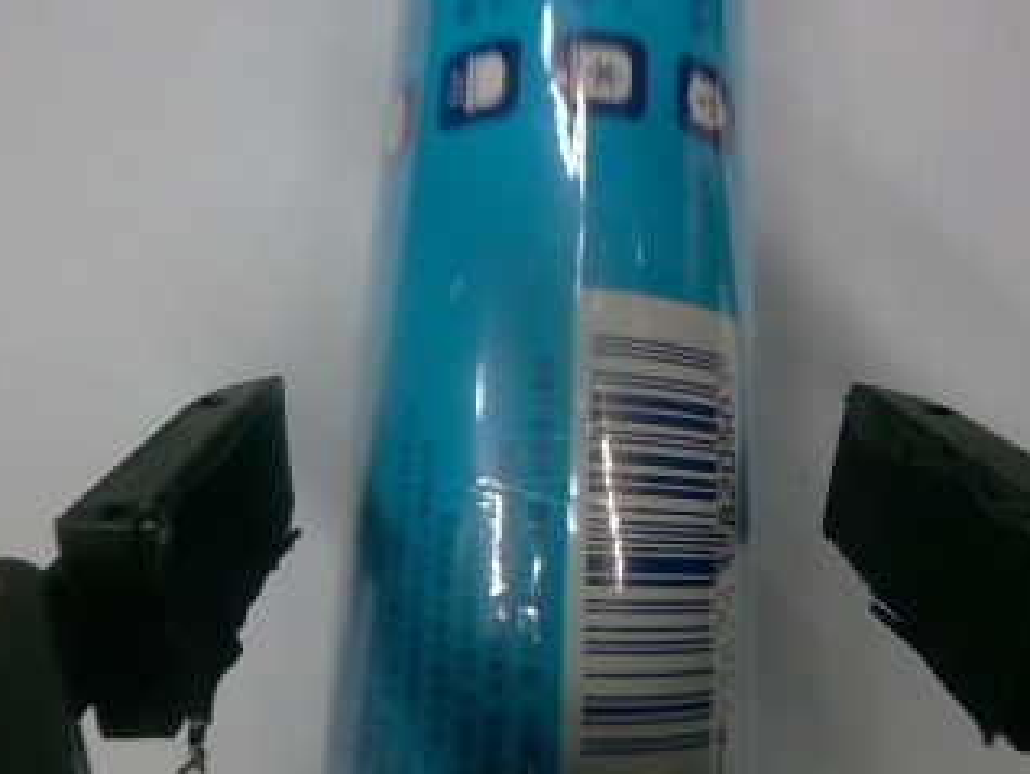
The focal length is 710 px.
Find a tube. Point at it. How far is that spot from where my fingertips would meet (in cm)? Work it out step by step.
Where the fingertips would meet: pixel (543, 429), depth ≈ 11.2 cm
Tube: pixel (555, 403), depth ≈ 8.1 cm
Forward = object depth - fingertip depth = 8.1 - 11.2 = -3.1 cm
Right of the fingertips ≈ -0.1 cm
Down from the fingertips ≈ -0.5 cm
Total distance = √(forward² + right² + down²) = √((-3.1)² + (-0.1)² + (-0.5)²) = 3.1 cm
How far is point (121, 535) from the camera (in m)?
0.061
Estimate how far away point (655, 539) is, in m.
0.080
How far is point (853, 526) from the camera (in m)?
0.090
